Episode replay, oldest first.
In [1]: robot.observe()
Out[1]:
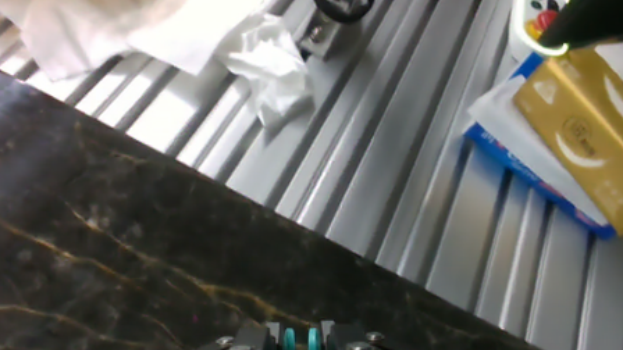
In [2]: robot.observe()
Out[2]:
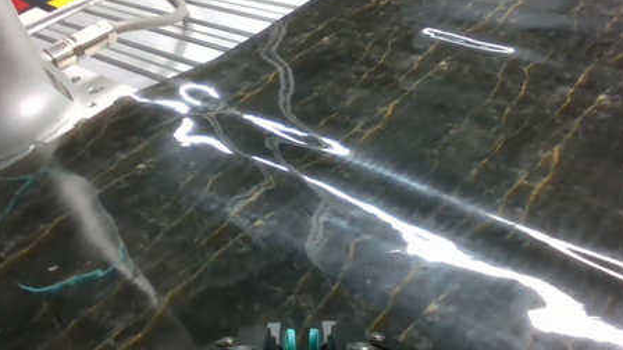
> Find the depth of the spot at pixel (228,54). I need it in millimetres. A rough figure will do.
698 mm
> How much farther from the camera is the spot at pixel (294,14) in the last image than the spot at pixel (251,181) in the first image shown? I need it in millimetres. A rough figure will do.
306 mm
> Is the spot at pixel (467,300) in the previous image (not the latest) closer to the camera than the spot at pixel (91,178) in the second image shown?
yes
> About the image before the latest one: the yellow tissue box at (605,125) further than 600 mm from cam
no
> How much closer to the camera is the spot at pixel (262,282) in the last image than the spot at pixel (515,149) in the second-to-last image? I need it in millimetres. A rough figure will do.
91 mm
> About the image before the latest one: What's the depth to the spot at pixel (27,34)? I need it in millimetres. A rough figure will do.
464 mm
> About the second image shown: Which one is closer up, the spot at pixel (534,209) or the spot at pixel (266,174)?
the spot at pixel (534,209)
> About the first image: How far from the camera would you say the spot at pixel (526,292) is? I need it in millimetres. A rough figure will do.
463 mm
